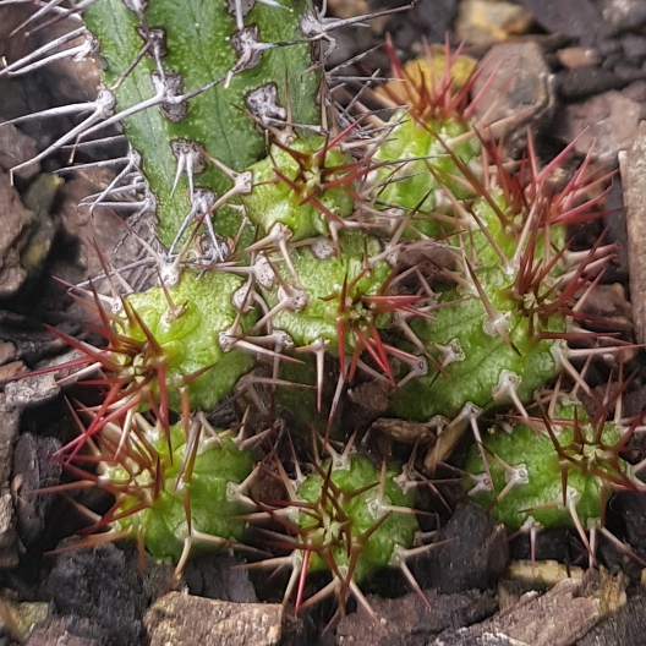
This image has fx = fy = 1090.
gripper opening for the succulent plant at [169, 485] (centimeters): 2.6
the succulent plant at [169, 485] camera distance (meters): 0.154
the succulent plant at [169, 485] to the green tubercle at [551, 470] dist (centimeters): 5.6
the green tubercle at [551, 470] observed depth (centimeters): 16.1
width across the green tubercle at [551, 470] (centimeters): 2.2
